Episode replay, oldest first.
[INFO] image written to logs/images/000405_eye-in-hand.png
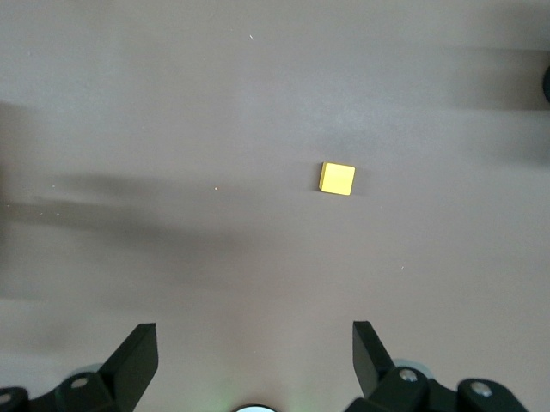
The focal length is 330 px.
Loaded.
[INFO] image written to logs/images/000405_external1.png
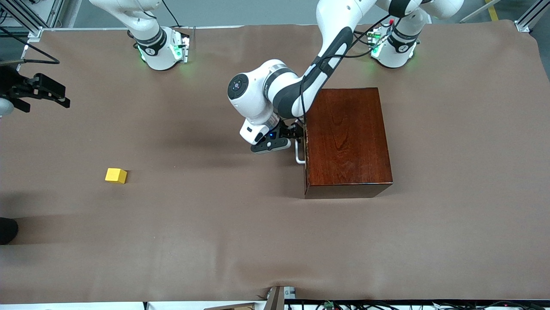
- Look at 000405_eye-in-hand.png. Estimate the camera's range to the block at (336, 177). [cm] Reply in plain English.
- 57.2 cm or so.
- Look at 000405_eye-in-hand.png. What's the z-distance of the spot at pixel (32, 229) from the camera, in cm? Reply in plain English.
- Depth: 65.4 cm.
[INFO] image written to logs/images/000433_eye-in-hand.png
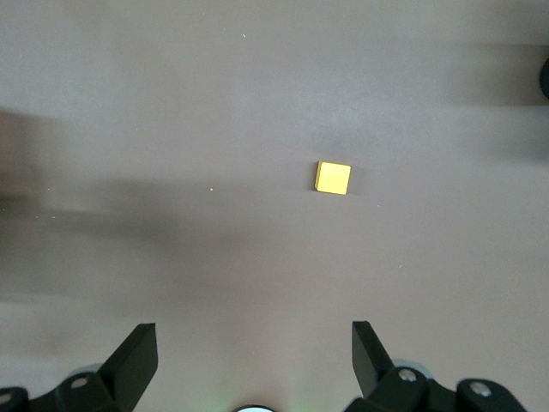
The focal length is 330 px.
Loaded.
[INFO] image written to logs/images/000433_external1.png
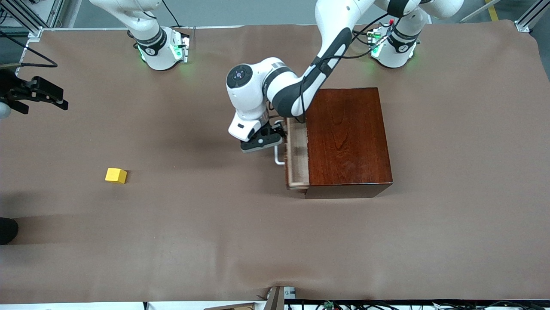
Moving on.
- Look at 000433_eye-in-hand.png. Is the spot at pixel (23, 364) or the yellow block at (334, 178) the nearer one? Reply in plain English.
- It's the yellow block at (334, 178).
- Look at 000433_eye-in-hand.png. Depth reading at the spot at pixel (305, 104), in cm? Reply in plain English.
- Roughly 58.8 cm from the viewpoint.
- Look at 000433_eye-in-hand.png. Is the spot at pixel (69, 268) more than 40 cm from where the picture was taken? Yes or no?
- Yes
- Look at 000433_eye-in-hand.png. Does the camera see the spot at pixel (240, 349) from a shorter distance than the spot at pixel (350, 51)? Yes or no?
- No
